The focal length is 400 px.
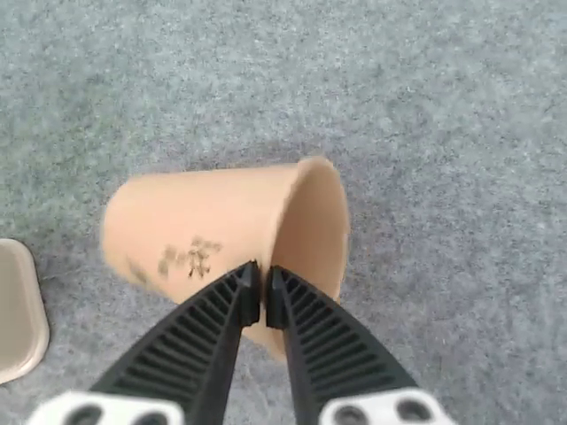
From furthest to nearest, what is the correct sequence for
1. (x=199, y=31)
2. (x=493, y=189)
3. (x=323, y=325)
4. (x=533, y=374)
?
(x=199, y=31)
(x=493, y=189)
(x=533, y=374)
(x=323, y=325)

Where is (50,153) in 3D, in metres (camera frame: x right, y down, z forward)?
(-0.133, -0.032, 0.235)

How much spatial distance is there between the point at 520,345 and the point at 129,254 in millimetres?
186

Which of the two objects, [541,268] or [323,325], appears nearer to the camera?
[323,325]

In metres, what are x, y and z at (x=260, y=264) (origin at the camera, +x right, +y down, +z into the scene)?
(-0.007, 0.019, 0.136)

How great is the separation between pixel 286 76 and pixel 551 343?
19.2 centimetres

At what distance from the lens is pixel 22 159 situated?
23.5 centimetres

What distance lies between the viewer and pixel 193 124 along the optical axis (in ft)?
0.758

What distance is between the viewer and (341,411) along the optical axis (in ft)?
0.249

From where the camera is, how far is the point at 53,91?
0.805 feet

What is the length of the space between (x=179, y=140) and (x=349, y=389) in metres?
0.180

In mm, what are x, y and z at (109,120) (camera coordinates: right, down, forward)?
(-100, -51, 236)

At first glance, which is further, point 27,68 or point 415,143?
point 27,68

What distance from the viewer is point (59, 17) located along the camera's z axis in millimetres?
259

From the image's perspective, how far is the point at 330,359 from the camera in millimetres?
90

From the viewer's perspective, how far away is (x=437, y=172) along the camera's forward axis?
8.35 inches

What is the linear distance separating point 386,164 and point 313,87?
6.1 centimetres

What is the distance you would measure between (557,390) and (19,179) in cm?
29.8

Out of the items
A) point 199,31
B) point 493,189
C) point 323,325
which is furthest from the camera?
point 199,31

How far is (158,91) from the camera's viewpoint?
23.8cm

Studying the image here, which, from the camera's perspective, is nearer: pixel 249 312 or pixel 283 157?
pixel 249 312

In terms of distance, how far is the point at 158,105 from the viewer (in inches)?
9.29

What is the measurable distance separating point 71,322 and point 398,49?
23.1 centimetres
